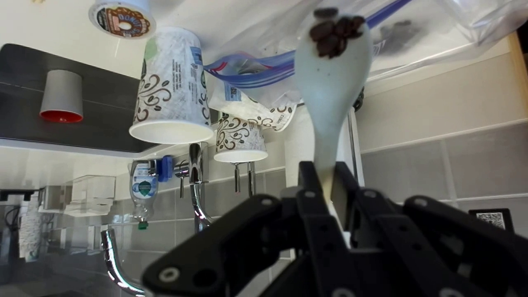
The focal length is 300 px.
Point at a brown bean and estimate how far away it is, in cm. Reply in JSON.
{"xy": [319, 32], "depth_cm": 13.8}
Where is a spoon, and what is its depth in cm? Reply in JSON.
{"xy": [331, 78], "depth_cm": 14.6}
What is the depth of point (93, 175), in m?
1.37
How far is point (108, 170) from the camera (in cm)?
129.7
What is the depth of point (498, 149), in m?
0.44
